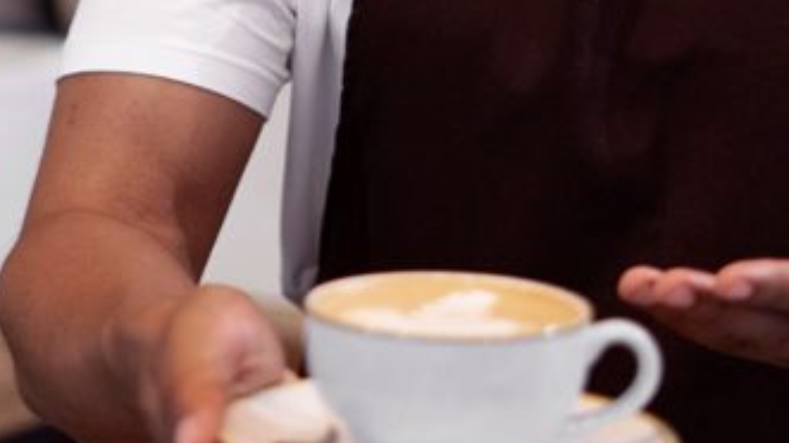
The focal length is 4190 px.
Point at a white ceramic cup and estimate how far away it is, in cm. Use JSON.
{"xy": [461, 367], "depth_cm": 138.0}
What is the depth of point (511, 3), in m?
1.807
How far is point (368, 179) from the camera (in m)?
1.823
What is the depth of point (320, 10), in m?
1.828
